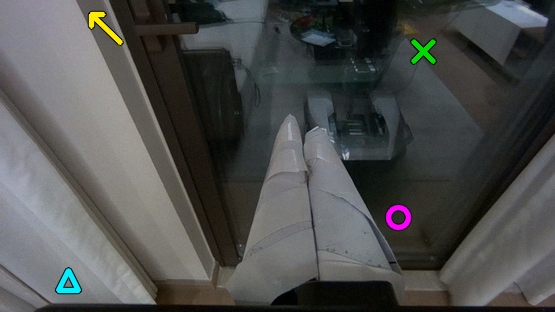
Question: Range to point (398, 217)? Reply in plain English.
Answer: The camera is 99.4 centimeters from point (398, 217).

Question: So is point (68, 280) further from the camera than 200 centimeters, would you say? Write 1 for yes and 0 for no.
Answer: 0

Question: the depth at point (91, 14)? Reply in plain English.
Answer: The depth is 47.9 centimeters.

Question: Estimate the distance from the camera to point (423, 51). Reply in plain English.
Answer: Roughly 59.0 centimeters.

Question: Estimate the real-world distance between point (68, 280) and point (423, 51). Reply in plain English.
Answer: Around 106.7 centimeters.

